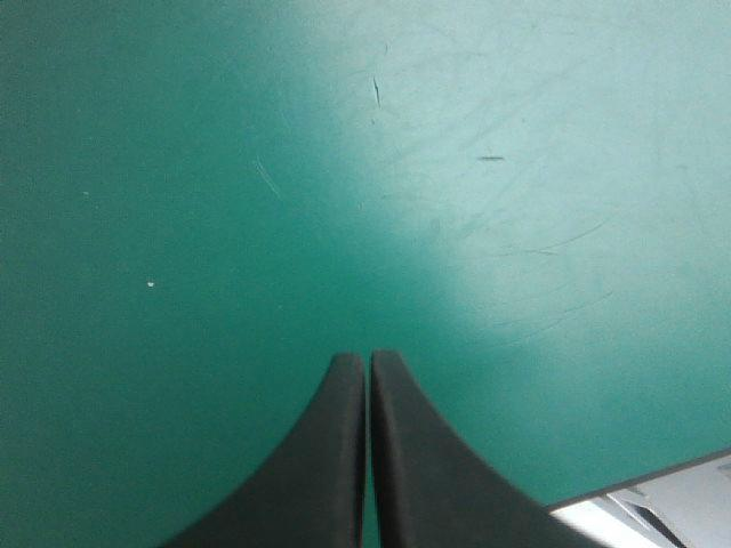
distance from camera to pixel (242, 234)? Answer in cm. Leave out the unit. 21.4
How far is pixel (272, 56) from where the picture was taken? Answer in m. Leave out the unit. 0.213
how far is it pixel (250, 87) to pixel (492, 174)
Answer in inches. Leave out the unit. 3.8
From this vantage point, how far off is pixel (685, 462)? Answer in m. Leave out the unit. 0.198
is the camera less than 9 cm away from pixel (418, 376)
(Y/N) N
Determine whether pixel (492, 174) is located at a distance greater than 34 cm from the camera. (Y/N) N
